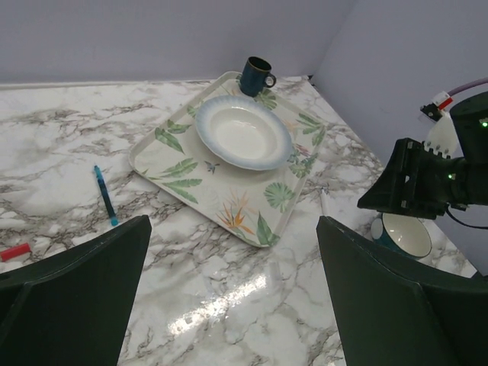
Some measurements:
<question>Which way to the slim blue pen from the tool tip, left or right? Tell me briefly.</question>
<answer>Hmm, left.</answer>
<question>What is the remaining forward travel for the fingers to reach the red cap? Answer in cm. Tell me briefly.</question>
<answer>10.2 cm forward.</answer>
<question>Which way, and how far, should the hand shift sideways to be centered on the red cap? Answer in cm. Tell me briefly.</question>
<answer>Approximately 28.5 cm to the left.</answer>
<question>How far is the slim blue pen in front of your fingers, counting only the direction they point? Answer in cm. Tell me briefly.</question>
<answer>Roughly 23.4 cm.</answer>
